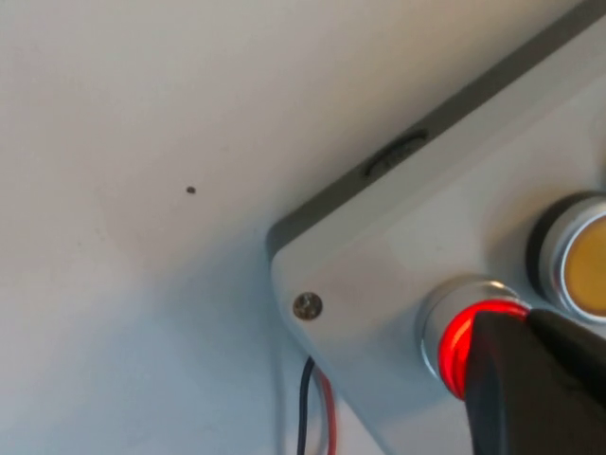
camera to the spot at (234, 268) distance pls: 205 millimetres.
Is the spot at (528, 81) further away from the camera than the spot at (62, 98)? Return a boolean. False
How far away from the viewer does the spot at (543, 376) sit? 88 millimetres.
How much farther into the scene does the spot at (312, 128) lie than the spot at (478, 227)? 62 millimetres.
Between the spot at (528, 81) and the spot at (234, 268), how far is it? 113 millimetres.
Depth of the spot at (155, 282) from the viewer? 203 millimetres.
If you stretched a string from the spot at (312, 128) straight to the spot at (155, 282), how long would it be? 77 millimetres.
